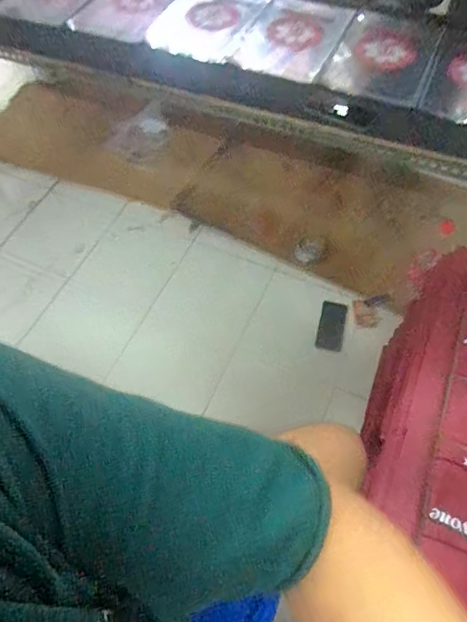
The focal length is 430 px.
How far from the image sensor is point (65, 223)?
1525mm

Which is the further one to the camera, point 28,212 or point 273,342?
point 28,212

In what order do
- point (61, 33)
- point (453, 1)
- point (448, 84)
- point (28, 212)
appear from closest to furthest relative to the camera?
point (453, 1)
point (448, 84)
point (61, 33)
point (28, 212)

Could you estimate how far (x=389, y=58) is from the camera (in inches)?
46.22

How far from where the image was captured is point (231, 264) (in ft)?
4.976

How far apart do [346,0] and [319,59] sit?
0.201 meters

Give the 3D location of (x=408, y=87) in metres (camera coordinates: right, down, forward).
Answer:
(0.489, -0.625, 1.203)

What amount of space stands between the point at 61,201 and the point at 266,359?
0.925 metres

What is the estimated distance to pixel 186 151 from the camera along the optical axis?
152.8 cm

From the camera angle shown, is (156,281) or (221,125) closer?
(221,125)

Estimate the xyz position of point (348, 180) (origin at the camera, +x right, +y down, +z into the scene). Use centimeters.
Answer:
(37.4, -42.4, 139.8)

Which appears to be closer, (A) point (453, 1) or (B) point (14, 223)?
(A) point (453, 1)

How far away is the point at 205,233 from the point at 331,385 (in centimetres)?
70.0

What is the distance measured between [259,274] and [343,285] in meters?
0.287

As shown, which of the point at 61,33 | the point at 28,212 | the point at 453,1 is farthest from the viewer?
the point at 28,212

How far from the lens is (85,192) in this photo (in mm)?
1574

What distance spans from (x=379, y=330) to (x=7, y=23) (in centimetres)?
153.0

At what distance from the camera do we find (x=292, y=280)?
1.443 meters

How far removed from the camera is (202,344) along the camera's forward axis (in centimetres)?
144.0

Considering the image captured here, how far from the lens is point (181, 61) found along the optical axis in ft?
4.134

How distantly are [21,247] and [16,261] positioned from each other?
0.189 feet

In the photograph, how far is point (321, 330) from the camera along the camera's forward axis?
1.326 m

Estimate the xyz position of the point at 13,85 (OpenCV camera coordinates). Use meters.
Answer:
(-1.046, -1.069, 2.047)
